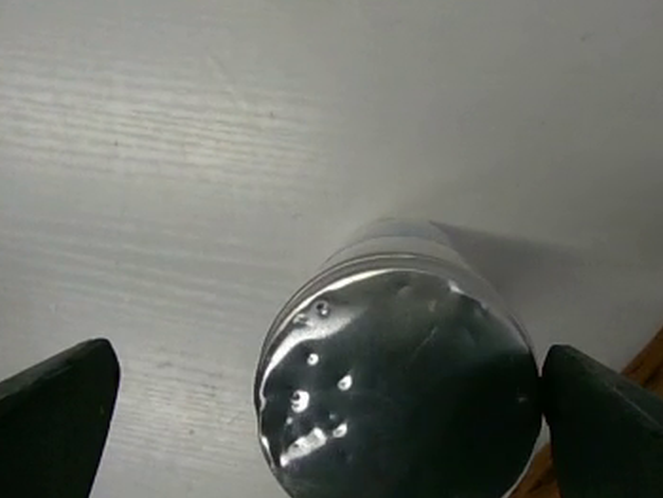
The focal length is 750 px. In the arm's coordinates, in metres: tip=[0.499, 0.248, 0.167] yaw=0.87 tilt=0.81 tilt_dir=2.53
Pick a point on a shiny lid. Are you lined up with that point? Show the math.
Shiny lid: pixel (398, 385)
Spot straight below the gripper: (325, 359)
Error right in the image: about 0.015 m
Error up in the image: about -0.002 m
Image right, in the arm's axes = (cos(yaw), sin(yaw)) = (cos(0.87), sin(0.87)) = (0.645, 0.764)
Image up, in the arm's axes = (-sin(yaw), cos(yaw)) = (-0.764, 0.645)
Move = error right * image right + error up * image up = 0.015 * (0.645, 0.764) + (-0.002) * (-0.764, 0.645) = (0.011, 0.010) m
New position = tip + move = (0.499, 0.248) + (0.011, 0.010) = (0.510, 0.258) m
Length of the move = sqrt(0.011^2 + 0.010^2) = 0.015 m
Lined up (within 0.02 m)? 0.015 < 0.02, so yes
